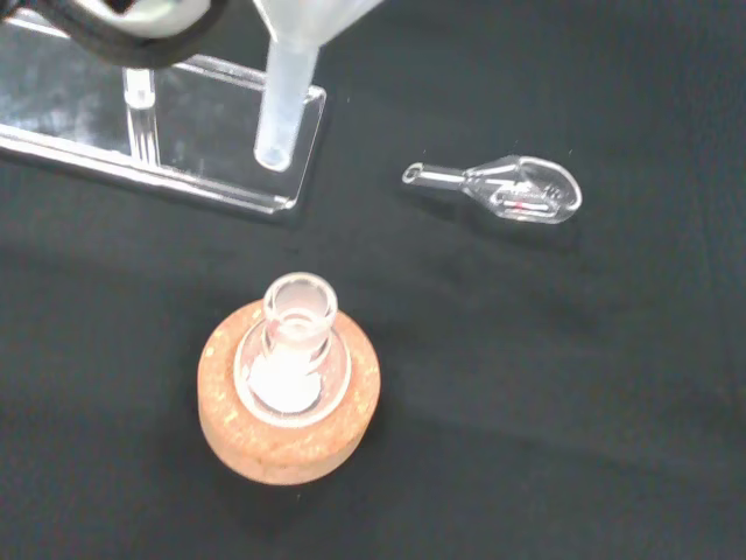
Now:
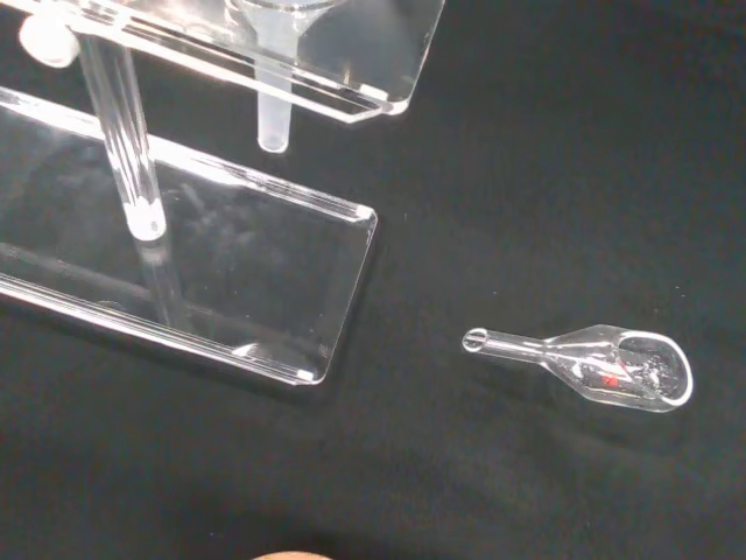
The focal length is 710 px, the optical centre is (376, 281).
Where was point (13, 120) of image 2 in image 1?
[20, 27]
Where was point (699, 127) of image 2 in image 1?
[574, 36]
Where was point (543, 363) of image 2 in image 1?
[465, 189]
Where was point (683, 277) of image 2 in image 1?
[569, 136]
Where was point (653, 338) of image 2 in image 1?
[549, 166]
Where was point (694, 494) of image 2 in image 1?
[588, 278]
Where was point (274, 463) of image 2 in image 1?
[260, 263]
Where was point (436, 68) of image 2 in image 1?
hidden
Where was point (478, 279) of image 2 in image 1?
[410, 139]
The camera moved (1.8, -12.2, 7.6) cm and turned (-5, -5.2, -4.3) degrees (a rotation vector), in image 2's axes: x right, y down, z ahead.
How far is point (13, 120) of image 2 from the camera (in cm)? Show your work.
Match in image 1: (20, 27)
Lens distortion: small
With the camera's turn undone = (20, 27) rotated by (5, 5.2, 4.3) degrees = (108, -57)
Shift in y = -57 − 120 = -177 px
Pixels from centre = -57 − 281 = -338 px
Depth = (focal length × move down − pixels from centre × move ahead) / shift = (710 × (-12.2) − (-338) × 7.6) / (-177) = (-8662 − (-2568.8)) / (-177) = -6093.2 / (-177) = 34.4 cm
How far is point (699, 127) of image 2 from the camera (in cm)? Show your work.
Match in image 1: (574, 36)
Lens distortion: small
With the camera's turn undone = (574, 36) rotated by (5, 5.2, 4.3) degrees = (675, -26)
Shift in y = -26 − 127 = -153 px
Pixels from centre = -26 − 281 = -307 px
Depth = (focal length × move down − pixels from centre × move ahead) / shift = (710 × (-12.2) − (-307) × 7.6) / (-153) = (-8662 − (-2333.2)) / (-153) = -6328.8 / (-153) = 41.4 cm
